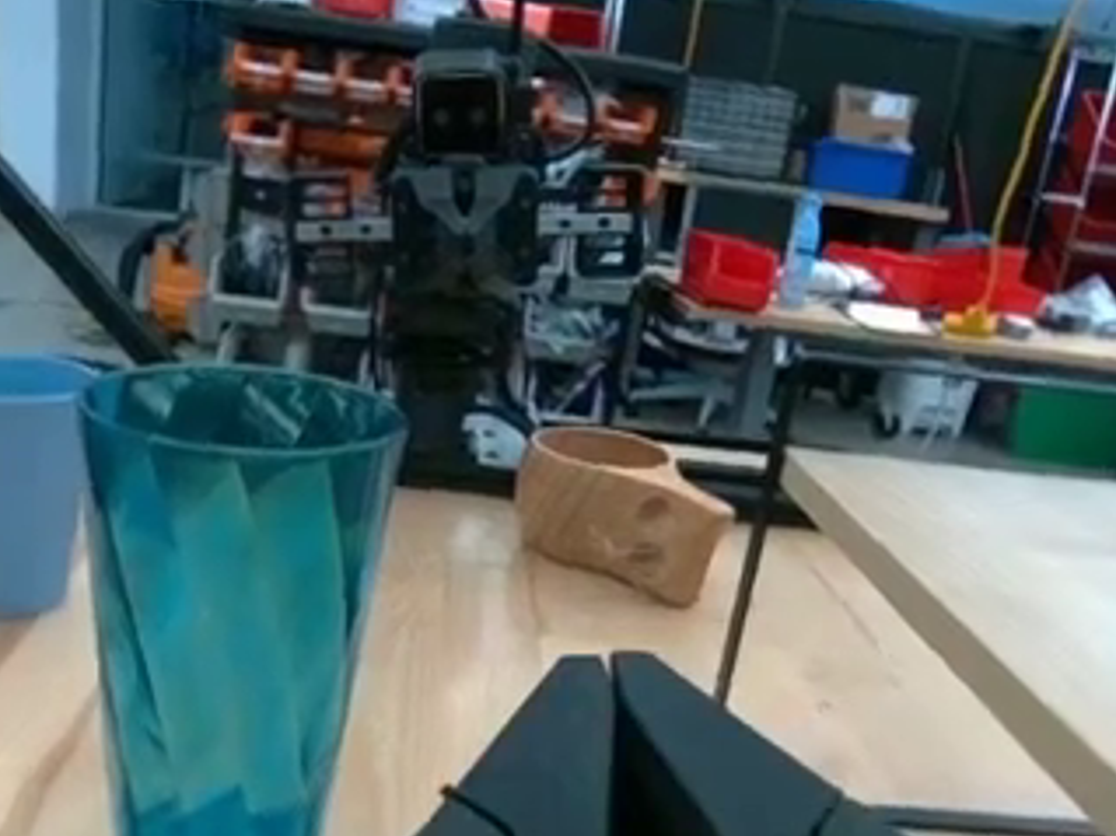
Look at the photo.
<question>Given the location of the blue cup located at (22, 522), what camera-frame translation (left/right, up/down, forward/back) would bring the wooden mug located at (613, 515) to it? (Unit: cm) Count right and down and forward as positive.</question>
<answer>[-27.3, 0.2, -13.8]</answer>
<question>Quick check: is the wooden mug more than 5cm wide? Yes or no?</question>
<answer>Yes</answer>
